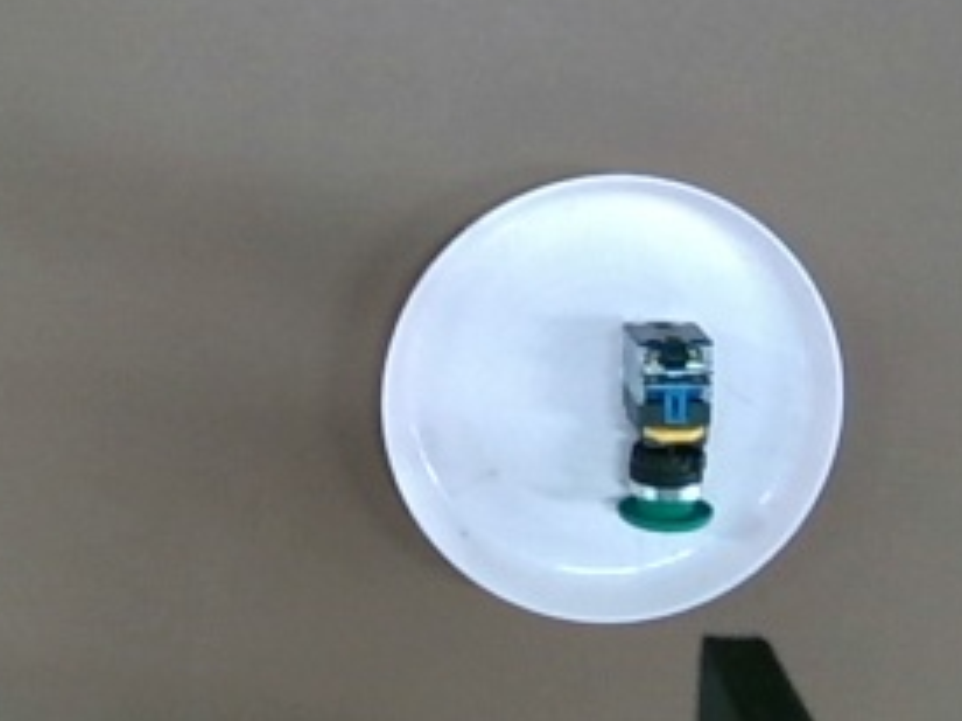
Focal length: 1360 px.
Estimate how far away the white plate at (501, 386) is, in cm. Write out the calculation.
True size ~ 18.5 cm
Opposite edges: (383, 399), (841, 399)
Size in the image = 841 - 383 = 458 px
Distance = focal length * true size / size in the image = 1360 * 18.5 / 458 = 54.9 cm
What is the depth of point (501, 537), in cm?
55.9
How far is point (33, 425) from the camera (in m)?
0.560
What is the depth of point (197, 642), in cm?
57.2
